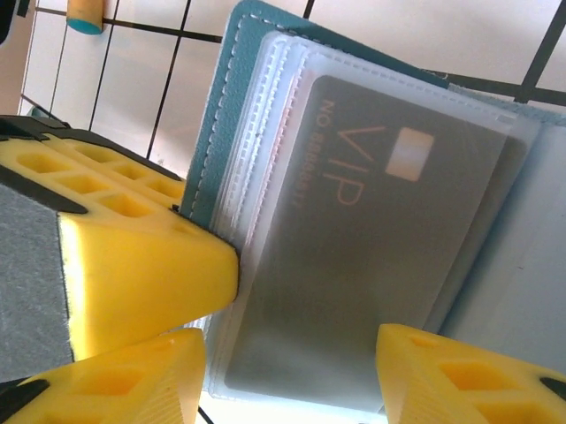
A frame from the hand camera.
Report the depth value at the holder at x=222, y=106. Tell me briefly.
Depth: 3.2 inches.
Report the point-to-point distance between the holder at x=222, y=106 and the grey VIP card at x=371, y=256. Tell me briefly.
Best guess: 2.0 inches.
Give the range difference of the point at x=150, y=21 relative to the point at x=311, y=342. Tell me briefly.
Around 6.0 inches, I think.
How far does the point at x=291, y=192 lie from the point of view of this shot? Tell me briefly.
The camera is 3.2 inches from the point at x=291, y=192.
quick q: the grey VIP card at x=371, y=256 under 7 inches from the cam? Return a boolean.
True
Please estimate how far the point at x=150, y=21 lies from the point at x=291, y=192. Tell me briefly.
I get 9.2 inches.
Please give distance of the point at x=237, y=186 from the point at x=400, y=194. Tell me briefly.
1.5 inches
